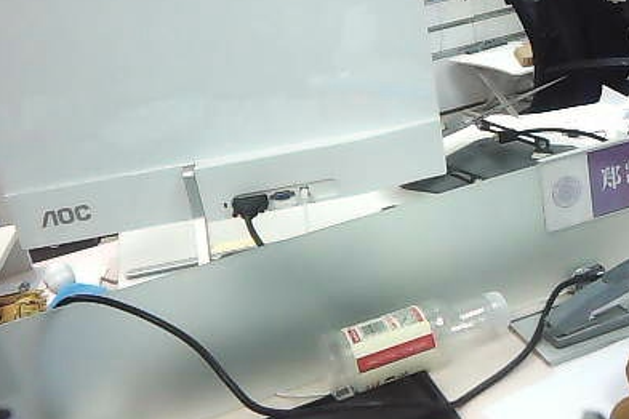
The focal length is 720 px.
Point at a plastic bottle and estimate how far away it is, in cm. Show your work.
Position in the image: (397, 344)
Edge pixels: (330, 367), (506, 307)
Apparent span = sqrt((506 - 330)**2 + (367 - 307)**2) = 186 px
Real span ~ 19.8 cm
Distance from the camera = focal length * real span / apparent span = 720 * 19.8 / 186 = 76.6 cm
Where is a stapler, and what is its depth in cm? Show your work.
Position in the image: (612, 304)
Edge pixels: (592, 282), (609, 331)
Apparent span = sqrt((609 - 592)**2 + (331 - 282)**2) = 52 px
Real span ~ 5.2 cm
Distance from the camera = focal length * real span / apparent span = 720 * 5.2 / 52 = 72.0 cm
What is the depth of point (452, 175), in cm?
110.2
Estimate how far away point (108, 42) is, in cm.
83.4
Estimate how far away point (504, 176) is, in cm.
78.4
